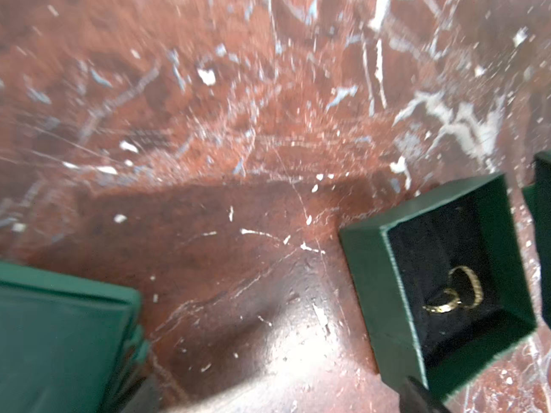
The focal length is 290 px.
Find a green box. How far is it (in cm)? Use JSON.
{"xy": [365, 237], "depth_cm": 12.6}
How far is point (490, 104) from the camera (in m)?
0.186
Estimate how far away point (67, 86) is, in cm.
10.3
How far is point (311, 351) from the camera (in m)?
0.140
